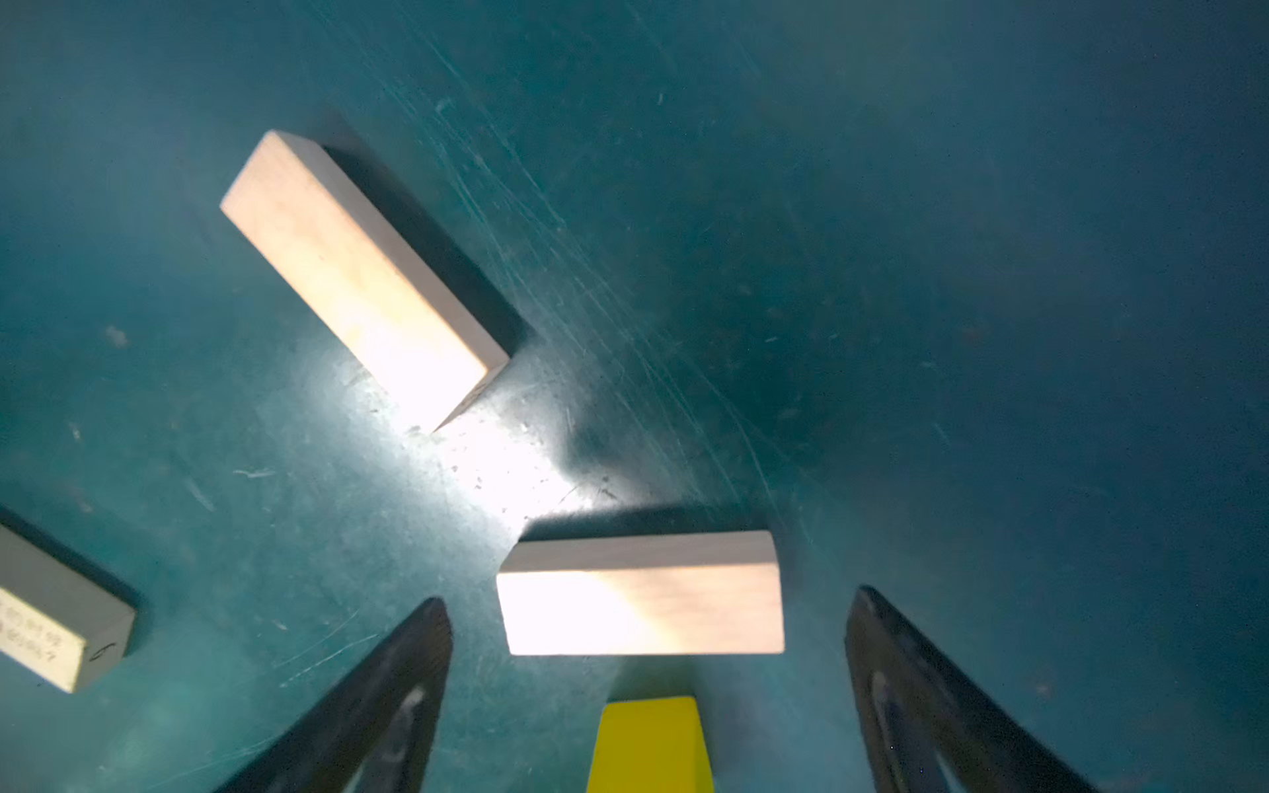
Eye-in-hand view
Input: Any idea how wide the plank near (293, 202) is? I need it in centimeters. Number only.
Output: 2.7
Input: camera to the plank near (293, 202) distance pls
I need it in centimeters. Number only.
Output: 10.8
